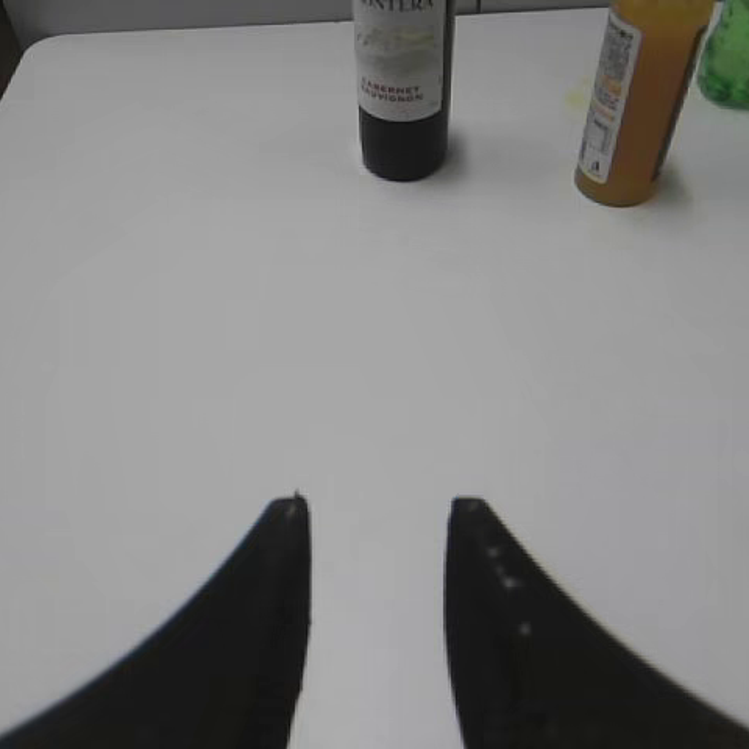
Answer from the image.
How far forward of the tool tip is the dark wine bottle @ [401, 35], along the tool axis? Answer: 36.8 cm
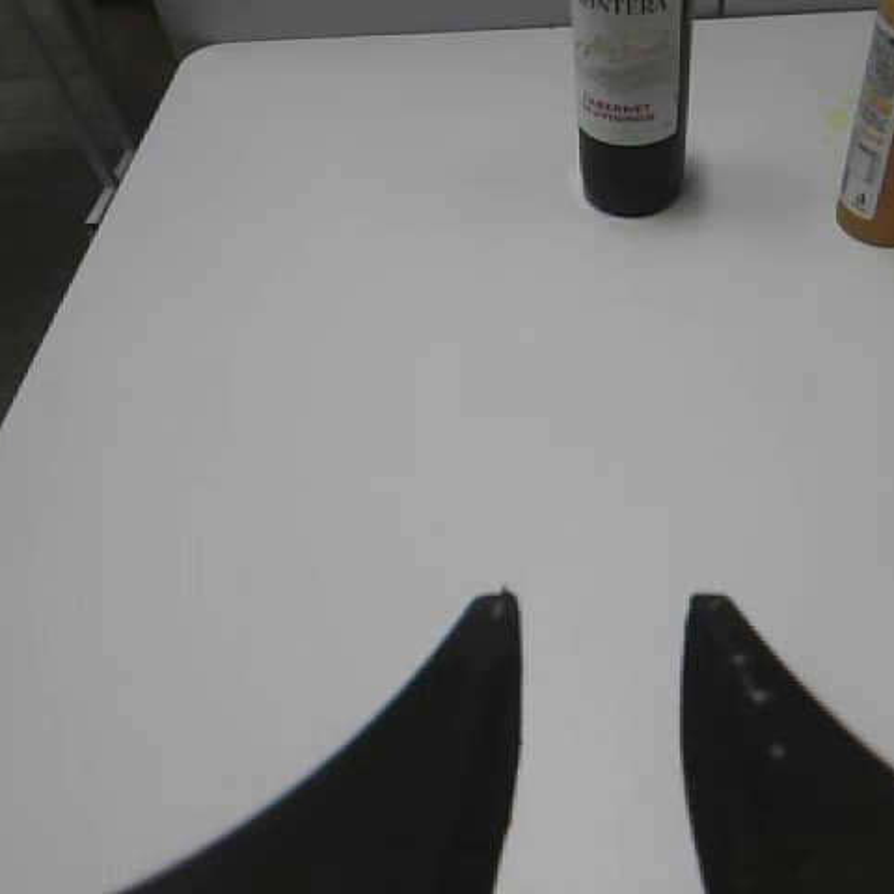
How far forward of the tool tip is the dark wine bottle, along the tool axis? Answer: 36.9 cm
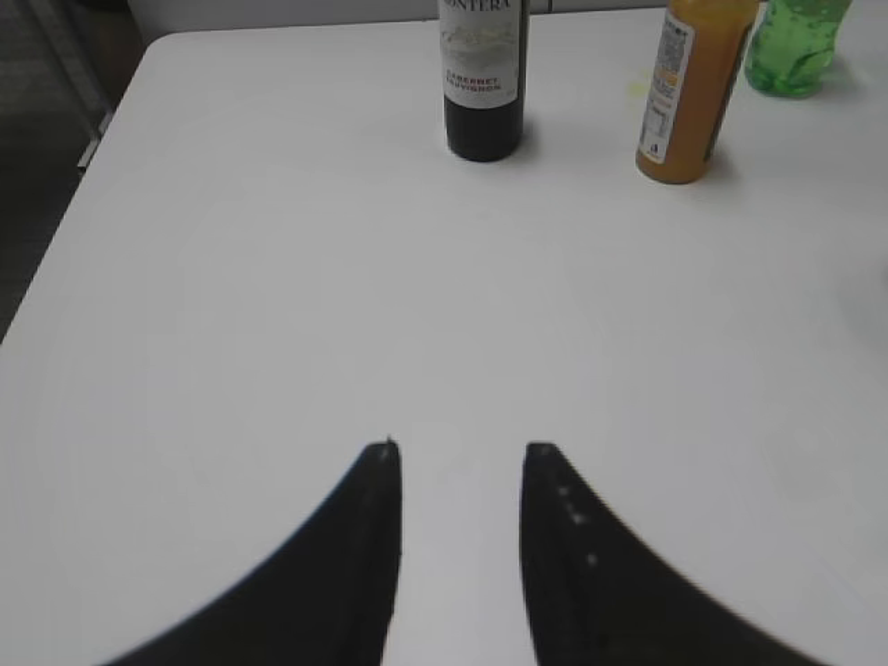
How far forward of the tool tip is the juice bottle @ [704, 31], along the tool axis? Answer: 34.1 cm
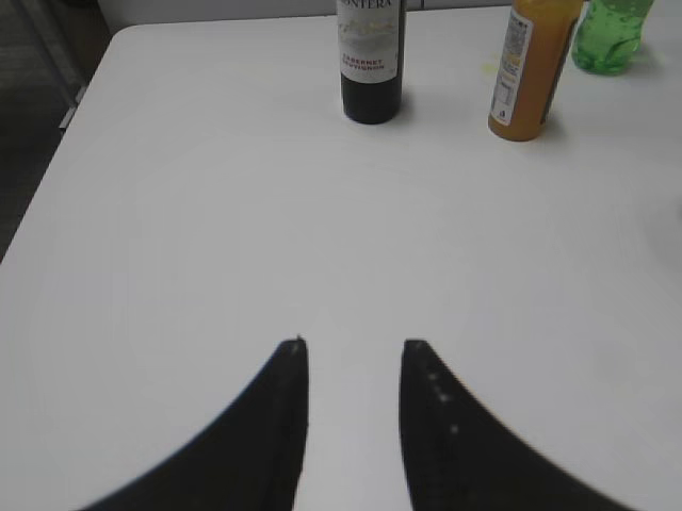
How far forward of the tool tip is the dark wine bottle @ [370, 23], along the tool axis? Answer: 36.8 cm
